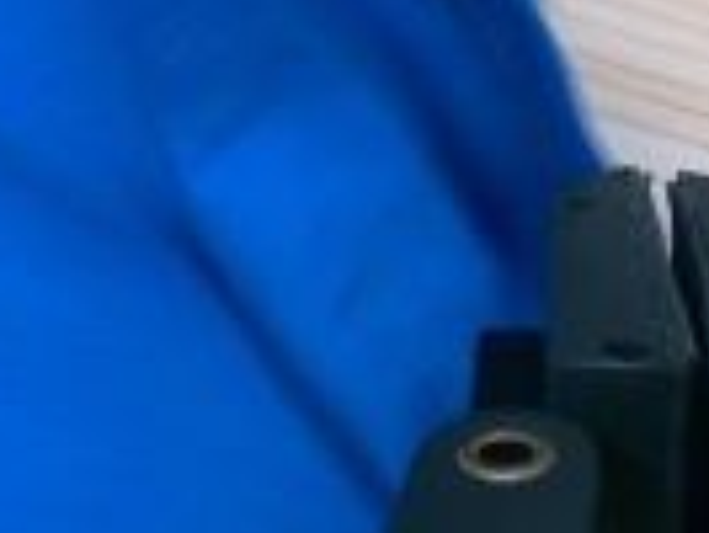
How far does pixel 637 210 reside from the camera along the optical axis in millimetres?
93

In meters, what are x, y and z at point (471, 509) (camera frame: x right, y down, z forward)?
(0.007, 0.013, 0.065)

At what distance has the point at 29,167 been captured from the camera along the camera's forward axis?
117 mm

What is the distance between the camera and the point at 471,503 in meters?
0.07

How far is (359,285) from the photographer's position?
0.11 meters

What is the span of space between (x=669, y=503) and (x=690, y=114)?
0.07 metres

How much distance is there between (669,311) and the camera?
0.08 metres

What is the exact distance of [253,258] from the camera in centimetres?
10.9

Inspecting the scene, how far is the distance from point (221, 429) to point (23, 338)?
19mm

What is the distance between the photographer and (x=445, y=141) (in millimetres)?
124

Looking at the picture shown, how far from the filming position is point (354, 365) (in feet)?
0.33

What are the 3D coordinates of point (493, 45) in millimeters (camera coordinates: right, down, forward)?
(16, -25, 129)

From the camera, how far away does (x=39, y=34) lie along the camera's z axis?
0.13 meters

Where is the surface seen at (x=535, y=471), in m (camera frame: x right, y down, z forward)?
(0.011, 0.012, 0.068)

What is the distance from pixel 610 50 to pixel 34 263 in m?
0.07

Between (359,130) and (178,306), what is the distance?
29mm

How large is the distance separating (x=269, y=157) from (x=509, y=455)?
56 millimetres
